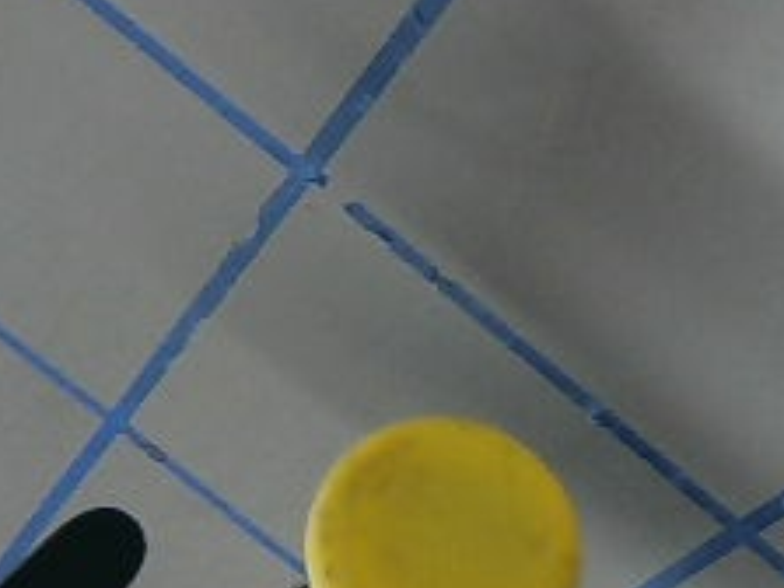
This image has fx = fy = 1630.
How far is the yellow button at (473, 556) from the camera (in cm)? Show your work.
True span ≈ 7.2 cm
Endpoints: (309, 556), (579, 556)
Span in pixels = 579 - 309 = 270 px
Depth = focal length * true span / span in pixels = 1630 * 7.2 / 270 = 43.5 cm
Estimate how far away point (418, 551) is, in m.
0.415
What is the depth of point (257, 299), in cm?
72.4
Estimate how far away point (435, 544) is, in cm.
41.8
